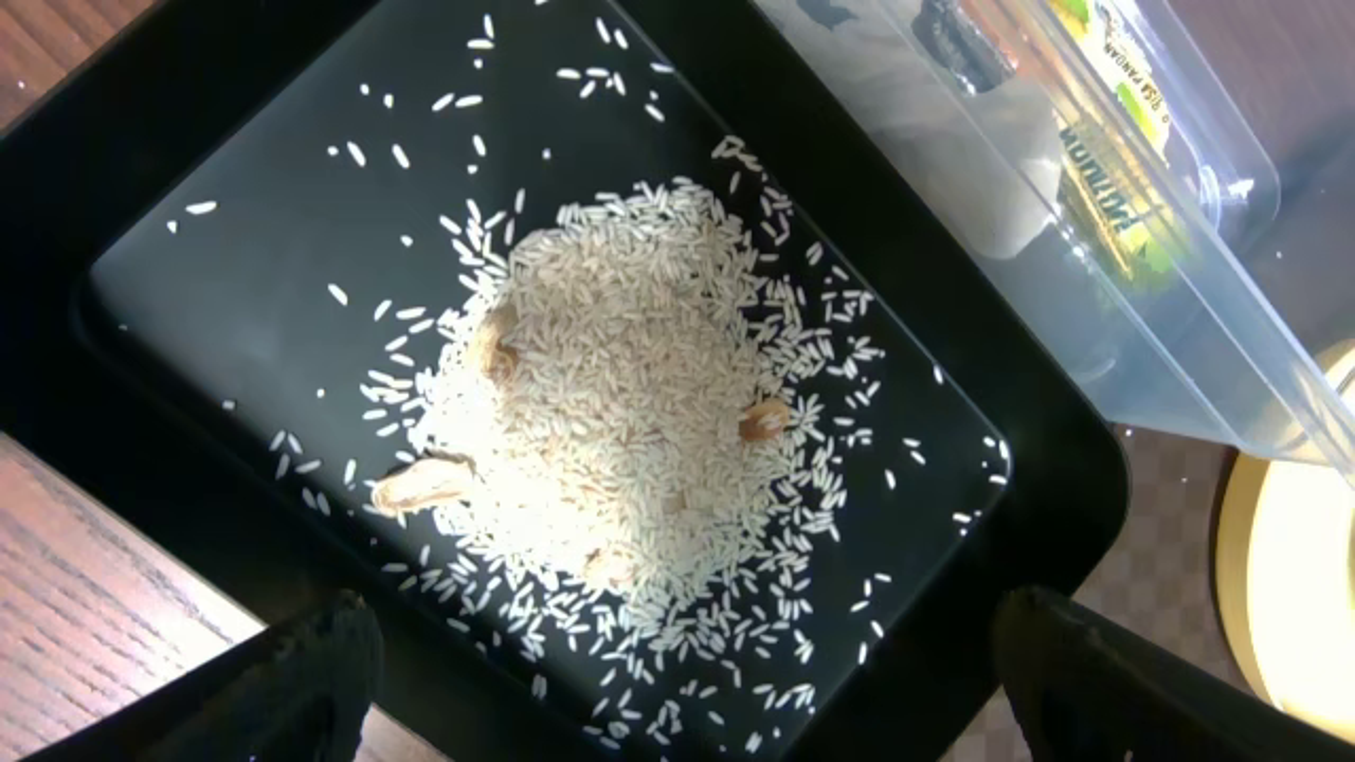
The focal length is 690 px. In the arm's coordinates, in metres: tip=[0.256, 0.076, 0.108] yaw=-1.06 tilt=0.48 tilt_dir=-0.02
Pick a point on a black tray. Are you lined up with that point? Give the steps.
Black tray: pixel (106, 432)
Going straight down, the gripper lands at: (580, 476)
Gap right in the picture ≈ -0.114 m
Gap up in the picture ≈ 0.017 m
Picture right, in the arm's axes = (cos(yaw), sin(yaw)) = (cos(-1.06), sin(-1.06)) = (0.489, -0.872)
Picture up, in the arm's axes = (-sin(yaw), cos(yaw)) = (0.872, 0.489)
Move = gap right × picture right + gap up × picture up = -0.114 × (0.489, -0.872) + 0.017 × (0.872, 0.489) = (-0.041, 0.108) m
Goal = tip + move = (0.256, 0.076) + (-0.041, 0.108) = (0.215, 0.184) m
Length of the move = √((-0.041)² + 0.108²) = 0.116 m
Lined up (within 0.02 m)? 0.116 ≥ 0.02, so no
